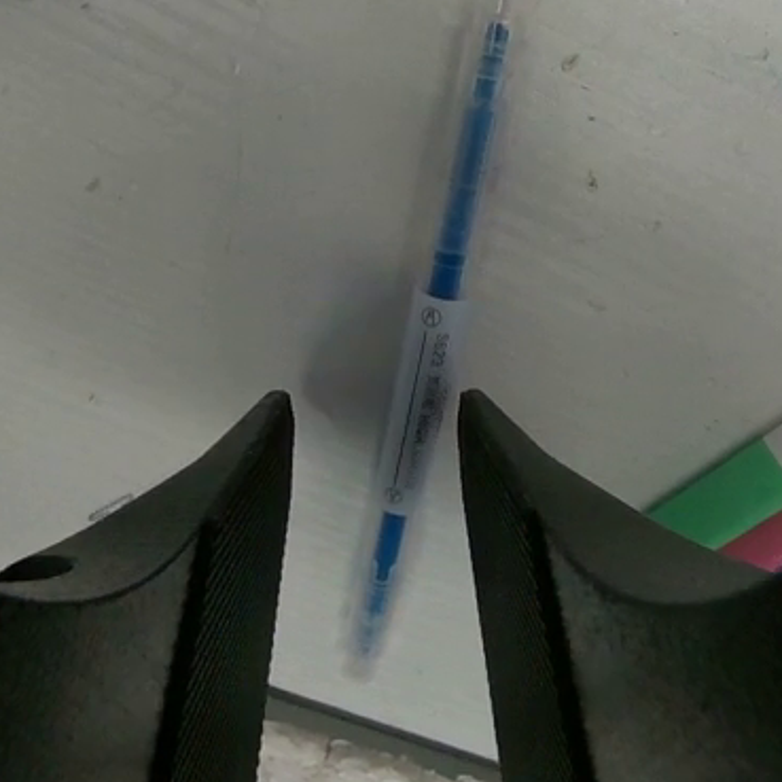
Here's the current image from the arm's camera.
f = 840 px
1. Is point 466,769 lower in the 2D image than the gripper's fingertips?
yes
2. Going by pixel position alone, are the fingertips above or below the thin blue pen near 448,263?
below
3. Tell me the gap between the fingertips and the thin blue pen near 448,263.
0.027 metres
